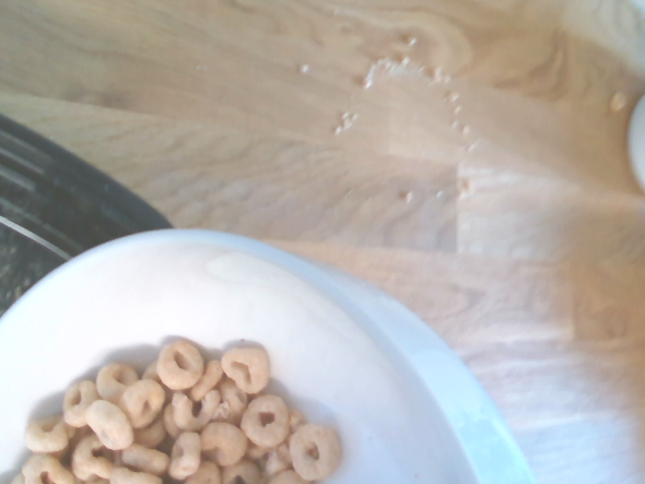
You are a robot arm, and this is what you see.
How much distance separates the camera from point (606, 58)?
45.4 centimeters
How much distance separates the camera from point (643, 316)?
45.8 centimeters
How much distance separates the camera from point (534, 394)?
39.9 centimeters
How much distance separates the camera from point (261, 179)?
31.3 centimeters
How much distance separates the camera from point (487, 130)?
39.2 centimeters
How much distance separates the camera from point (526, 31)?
41.4 centimeters
